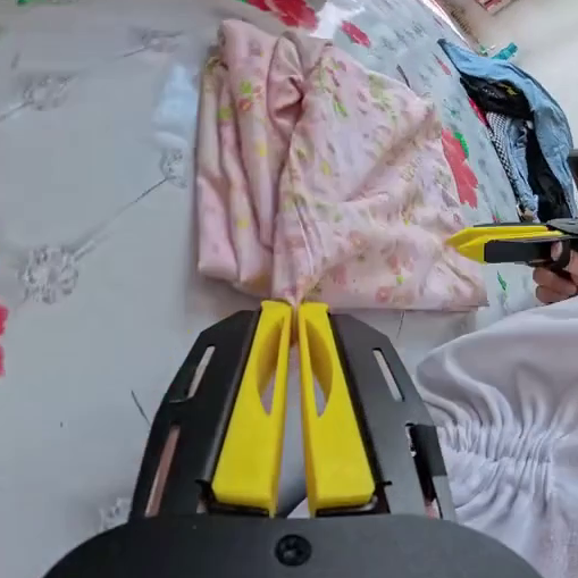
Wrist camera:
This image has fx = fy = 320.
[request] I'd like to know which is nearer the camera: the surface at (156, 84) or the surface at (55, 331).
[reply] The surface at (55, 331)
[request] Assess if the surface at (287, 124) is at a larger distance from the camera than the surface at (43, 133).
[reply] Yes
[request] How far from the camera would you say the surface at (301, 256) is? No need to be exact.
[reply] 188 mm
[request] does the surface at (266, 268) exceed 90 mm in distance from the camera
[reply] Yes
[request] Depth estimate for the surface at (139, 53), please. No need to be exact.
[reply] 204 mm
